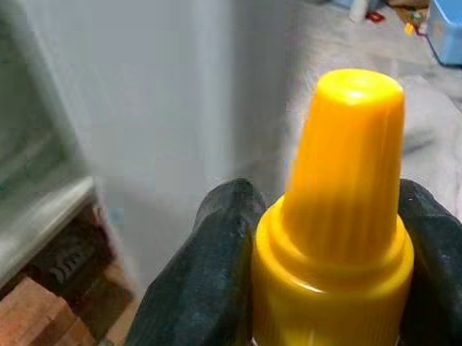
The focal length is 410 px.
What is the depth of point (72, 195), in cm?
73.5
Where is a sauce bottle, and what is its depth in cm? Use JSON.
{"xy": [336, 196], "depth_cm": 6.0}
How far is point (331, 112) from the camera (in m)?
0.059
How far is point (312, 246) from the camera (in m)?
0.063
